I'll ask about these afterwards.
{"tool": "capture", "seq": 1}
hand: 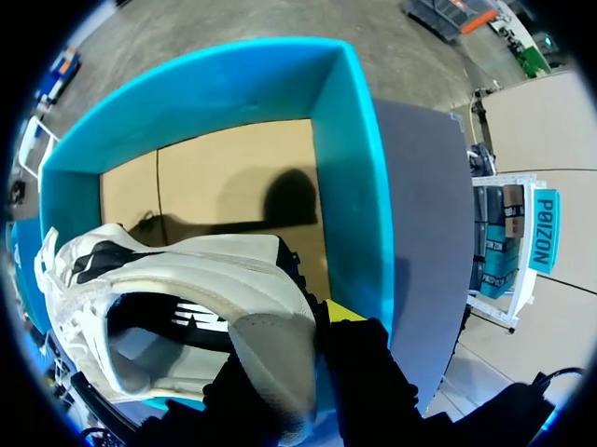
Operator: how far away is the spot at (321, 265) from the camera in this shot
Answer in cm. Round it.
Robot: 25
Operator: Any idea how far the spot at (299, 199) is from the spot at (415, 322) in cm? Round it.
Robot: 30
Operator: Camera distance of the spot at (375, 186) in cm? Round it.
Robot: 11
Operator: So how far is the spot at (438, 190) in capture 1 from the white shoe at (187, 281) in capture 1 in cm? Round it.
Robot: 34
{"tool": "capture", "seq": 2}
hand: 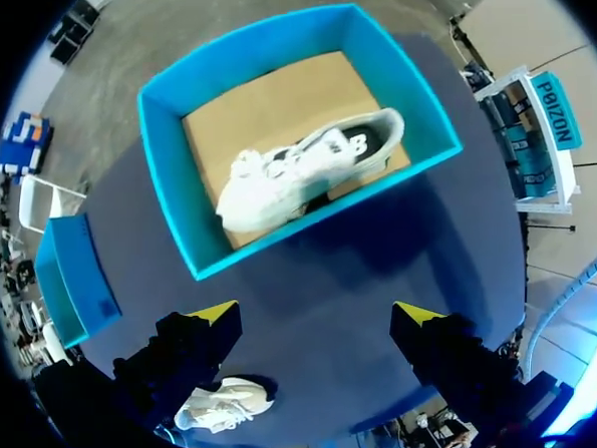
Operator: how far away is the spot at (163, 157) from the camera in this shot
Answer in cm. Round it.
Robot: 24
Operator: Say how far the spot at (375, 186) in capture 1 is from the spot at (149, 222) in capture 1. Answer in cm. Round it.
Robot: 27
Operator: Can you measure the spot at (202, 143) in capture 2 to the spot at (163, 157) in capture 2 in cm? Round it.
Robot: 12
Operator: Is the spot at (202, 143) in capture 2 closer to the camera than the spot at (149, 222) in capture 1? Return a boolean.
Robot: False
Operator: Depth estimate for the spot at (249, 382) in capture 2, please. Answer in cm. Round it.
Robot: 35
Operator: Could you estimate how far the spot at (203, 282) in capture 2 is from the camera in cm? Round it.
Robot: 36
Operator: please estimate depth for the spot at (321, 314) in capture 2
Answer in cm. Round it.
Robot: 36
